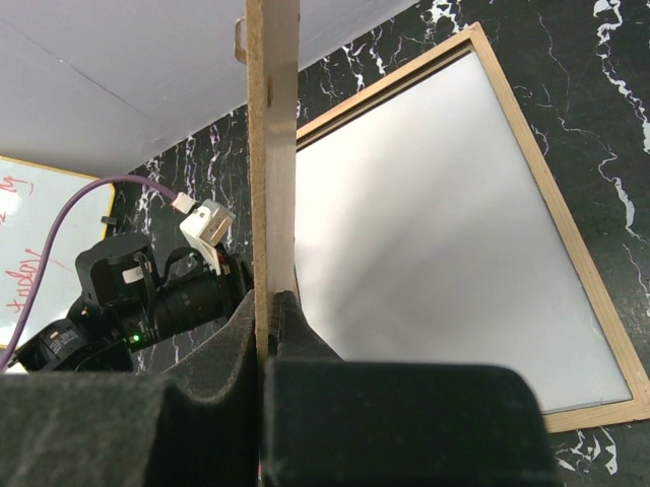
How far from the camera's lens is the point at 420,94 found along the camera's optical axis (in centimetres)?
56.0

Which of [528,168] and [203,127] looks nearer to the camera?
[528,168]

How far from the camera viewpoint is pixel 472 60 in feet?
1.75

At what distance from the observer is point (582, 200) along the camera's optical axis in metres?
0.43

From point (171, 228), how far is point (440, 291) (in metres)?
0.49

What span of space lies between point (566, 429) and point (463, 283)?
15.8cm

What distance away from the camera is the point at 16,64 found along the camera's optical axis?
24.61 inches

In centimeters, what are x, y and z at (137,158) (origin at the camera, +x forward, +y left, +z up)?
(86.2, 37.8, 17.1)

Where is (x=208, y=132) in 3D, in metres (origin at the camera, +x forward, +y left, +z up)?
(0.781, 0.210, 0.200)

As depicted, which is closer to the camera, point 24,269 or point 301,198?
point 301,198

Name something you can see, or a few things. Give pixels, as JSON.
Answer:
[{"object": "raised panel", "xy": [271, 152]}]

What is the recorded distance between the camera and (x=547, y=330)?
419 mm

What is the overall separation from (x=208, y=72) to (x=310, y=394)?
2.417 ft

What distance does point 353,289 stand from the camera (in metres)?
0.54

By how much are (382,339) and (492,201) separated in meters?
0.19

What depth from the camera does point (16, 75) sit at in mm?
642

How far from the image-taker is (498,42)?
1.723 feet

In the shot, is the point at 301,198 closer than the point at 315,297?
No
